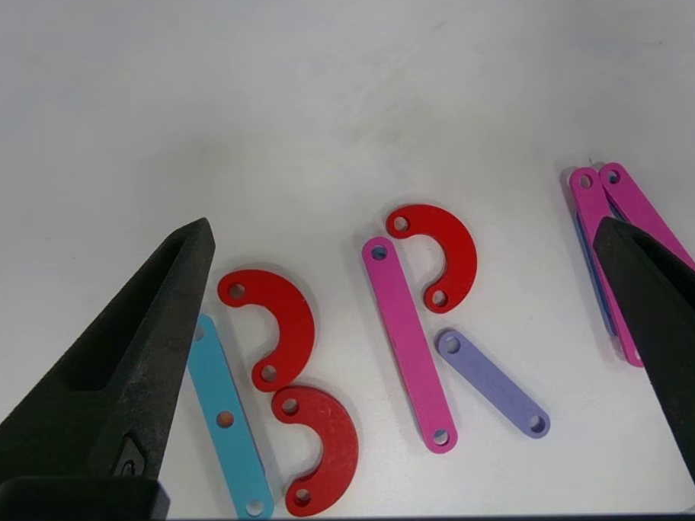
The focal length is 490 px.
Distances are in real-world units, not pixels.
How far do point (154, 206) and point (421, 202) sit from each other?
16.0 cm

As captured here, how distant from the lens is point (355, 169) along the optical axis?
304 millimetres

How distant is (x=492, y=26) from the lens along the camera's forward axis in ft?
1.055

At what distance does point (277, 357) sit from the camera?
0.925 ft

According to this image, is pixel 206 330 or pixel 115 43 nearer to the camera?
pixel 206 330

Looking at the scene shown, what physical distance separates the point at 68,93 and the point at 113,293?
0.403 ft

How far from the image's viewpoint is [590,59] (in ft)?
1.067

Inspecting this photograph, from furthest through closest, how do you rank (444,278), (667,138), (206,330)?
(667,138)
(444,278)
(206,330)

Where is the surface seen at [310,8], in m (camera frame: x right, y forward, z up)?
(-0.023, 0.313, 0.161)

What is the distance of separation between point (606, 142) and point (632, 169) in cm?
2.5

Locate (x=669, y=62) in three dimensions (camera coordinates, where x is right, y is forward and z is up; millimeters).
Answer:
(226, 330, 139)

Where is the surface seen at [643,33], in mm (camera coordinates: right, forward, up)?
(208, 331, 159)

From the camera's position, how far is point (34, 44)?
297 millimetres

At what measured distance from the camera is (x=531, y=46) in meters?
0.322

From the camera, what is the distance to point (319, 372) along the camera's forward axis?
290mm

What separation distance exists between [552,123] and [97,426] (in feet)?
1.054

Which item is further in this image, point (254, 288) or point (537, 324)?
point (537, 324)

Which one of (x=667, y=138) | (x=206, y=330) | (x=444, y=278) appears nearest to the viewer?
(x=206, y=330)

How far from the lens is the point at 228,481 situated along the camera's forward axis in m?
0.270

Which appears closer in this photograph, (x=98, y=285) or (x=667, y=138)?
(x=98, y=285)

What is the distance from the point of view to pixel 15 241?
285 mm

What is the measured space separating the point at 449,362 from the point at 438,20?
22.2cm

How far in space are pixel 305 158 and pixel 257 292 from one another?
0.284ft
